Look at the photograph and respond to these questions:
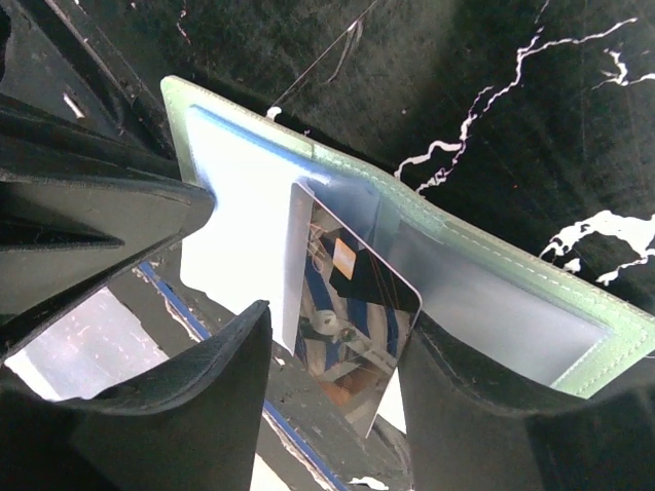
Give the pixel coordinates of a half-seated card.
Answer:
(354, 293)

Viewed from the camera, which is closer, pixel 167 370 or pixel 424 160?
pixel 167 370

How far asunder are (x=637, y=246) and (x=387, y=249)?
2.52 inches

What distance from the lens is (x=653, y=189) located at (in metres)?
0.094

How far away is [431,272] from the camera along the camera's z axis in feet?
0.430

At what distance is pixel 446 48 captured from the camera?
0.331 ft

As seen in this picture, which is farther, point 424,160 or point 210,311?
point 210,311

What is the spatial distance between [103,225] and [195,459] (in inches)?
3.57

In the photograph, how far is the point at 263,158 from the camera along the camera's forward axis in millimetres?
140

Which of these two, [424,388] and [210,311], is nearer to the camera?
[424,388]

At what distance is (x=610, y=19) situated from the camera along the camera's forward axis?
0.083 metres

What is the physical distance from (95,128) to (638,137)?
0.656 feet

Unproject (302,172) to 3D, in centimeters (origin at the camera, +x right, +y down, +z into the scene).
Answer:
(-0.7, -2.2, 13.4)

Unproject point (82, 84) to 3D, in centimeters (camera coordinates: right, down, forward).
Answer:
(-10.1, -6.6, 18.6)

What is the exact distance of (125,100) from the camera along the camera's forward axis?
0.579ft

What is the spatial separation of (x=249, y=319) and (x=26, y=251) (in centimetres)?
6.4

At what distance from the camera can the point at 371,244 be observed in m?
0.138

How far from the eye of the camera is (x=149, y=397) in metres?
0.070
